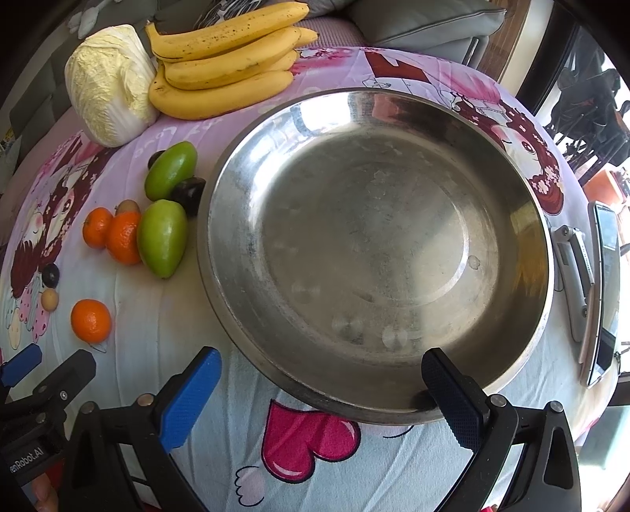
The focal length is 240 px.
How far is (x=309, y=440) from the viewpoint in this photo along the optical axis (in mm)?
108

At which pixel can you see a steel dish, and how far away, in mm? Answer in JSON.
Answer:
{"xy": [378, 251], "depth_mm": 147}

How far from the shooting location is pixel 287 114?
0.150m

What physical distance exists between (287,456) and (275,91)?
12.52 inches

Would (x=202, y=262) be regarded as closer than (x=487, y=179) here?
Yes

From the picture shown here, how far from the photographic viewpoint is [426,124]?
0.162 m

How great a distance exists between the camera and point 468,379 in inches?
2.90

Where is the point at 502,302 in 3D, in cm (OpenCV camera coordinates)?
(12.5, 1.7, 13.0)

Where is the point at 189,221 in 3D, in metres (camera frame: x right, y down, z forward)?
(-0.094, -0.041, 0.154)

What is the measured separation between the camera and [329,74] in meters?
0.218

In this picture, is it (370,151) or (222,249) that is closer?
(222,249)

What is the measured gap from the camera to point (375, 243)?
0.148m

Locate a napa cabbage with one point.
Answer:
(110, 84)

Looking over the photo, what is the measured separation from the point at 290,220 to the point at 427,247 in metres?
0.092

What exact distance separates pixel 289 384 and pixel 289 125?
6.72 inches

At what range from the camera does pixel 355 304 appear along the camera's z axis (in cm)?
13.7

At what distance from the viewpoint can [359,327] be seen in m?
0.133

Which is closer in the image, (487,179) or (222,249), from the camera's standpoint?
(222,249)

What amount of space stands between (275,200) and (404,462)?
18.4 centimetres

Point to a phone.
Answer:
[604, 292]
